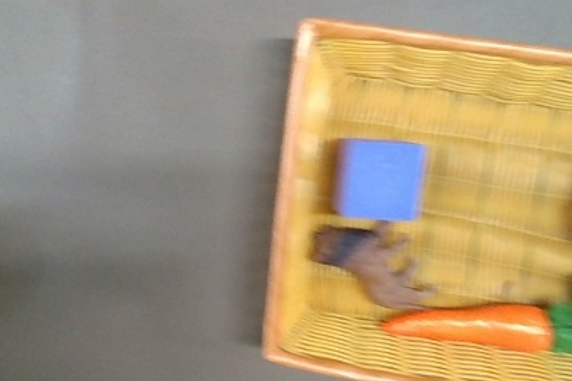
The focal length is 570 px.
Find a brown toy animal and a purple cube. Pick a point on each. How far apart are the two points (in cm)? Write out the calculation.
Brown toy animal: at (360, 252), depth ≈ 48.9 cm
Purple cube: at (379, 176), depth ≈ 44.6 cm
Difference across the image ≈ 6.2 cm
Depth difference = 48.9 - 44.6 = 4.3 cm
Distance = √(difference across the image² + depth difference²) = √(6.2² + 4.3²) = 7.5 cm
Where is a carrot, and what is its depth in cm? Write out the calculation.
Pixel: (511, 326)
Edges: (383, 327), (552, 327)
Size in the image = 552 - 383 = 169 px
Actual size ≈ 14.5 cm
Distance from the camera = focal length · actual size / size in the image = 570 · 14.5 / 169 = 48.9 cm
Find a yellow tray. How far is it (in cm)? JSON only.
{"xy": [511, 121], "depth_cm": 49.2}
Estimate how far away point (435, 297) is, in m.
0.523
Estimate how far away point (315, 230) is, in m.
0.512
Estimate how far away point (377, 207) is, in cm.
45.0
